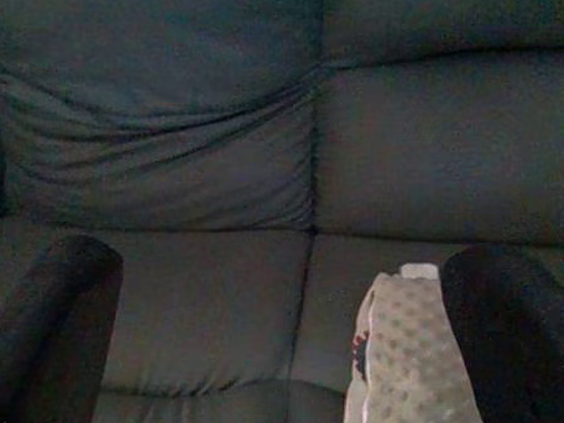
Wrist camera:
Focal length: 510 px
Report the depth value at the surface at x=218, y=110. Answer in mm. around 709 millimetres
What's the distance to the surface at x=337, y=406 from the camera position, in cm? around 47.8 centimetres
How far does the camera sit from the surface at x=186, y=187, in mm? around 724 millimetres
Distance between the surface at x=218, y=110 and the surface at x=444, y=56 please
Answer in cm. around 31.7 centimetres
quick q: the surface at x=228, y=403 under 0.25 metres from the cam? nope
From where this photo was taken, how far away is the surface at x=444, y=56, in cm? around 70.6 centimetres
